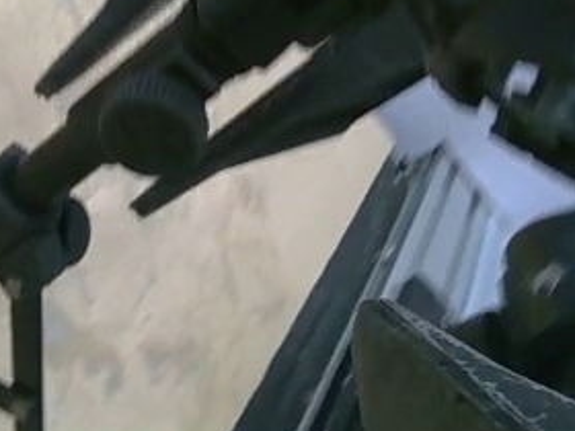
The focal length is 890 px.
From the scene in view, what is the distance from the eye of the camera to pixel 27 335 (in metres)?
0.24

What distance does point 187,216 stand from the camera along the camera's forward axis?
438 mm

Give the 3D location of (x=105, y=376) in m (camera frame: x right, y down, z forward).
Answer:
(-0.072, 0.063, 0.344)

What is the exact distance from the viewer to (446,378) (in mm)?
110

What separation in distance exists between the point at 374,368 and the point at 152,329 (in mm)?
251

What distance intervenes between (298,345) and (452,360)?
1.150 ft

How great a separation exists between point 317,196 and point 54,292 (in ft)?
0.80

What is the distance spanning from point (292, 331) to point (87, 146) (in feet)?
0.90

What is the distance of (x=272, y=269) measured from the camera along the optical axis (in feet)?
1.56

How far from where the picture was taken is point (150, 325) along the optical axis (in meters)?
0.38

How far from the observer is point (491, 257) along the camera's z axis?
0.72 m

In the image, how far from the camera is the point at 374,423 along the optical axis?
13.9 cm

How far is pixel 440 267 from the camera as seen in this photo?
63.8 centimetres

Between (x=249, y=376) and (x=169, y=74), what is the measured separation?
10.02 inches

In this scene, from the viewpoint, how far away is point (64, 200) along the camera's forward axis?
230 millimetres

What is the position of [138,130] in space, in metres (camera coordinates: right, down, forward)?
(-0.032, -0.018, 0.187)

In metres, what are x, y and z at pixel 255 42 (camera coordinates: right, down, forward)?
(-0.007, -0.037, 0.188)

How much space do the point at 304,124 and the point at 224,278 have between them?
215 mm
